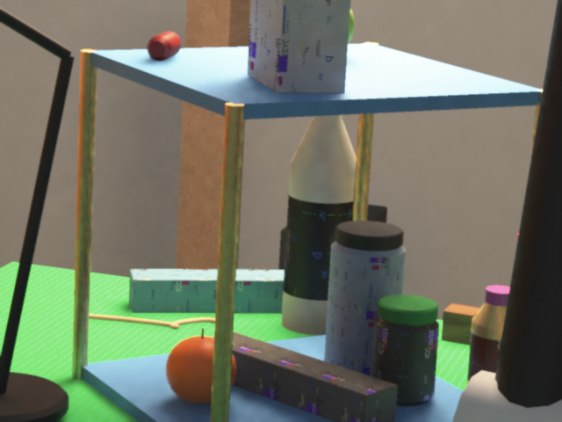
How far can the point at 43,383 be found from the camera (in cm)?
169.2

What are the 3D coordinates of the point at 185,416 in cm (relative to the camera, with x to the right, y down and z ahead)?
(-8.9, 19.1, 163.9)

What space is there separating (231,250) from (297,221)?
470 mm

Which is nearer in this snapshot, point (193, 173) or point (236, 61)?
point (236, 61)

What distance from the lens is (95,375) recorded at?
1738mm

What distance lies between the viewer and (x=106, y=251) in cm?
517.1

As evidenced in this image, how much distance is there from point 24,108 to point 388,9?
1083 millimetres

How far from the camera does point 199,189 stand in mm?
3820

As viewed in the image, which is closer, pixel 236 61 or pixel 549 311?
pixel 549 311

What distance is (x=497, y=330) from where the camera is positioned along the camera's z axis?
1745mm

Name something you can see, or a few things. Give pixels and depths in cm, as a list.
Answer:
- bottle (315,221): 192.4 cm
- box (312,383): 165.9 cm

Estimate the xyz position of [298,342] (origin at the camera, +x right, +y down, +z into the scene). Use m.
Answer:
(0.018, 0.140, 1.880)

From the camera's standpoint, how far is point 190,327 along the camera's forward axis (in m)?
1.956

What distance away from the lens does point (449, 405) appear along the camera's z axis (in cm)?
170.8

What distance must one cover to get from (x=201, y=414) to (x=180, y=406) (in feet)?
0.092

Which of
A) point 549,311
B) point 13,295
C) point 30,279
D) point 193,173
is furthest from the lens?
point 193,173

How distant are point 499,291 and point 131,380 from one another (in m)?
0.375

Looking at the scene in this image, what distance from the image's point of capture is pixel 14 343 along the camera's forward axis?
1.650m
